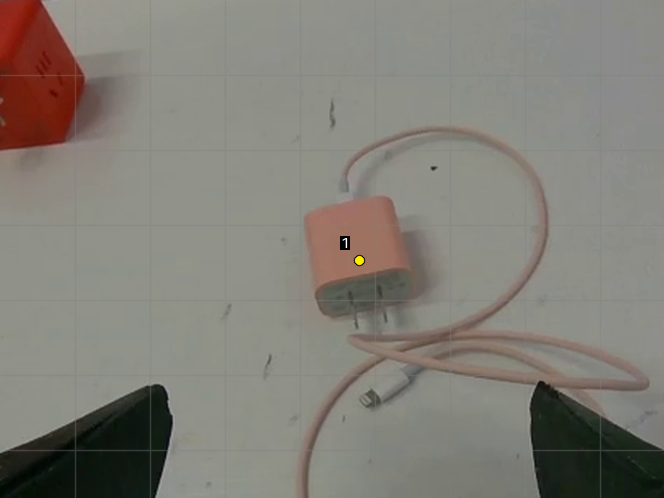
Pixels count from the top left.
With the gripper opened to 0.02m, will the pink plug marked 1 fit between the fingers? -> no
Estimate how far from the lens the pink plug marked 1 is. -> around 0.264m
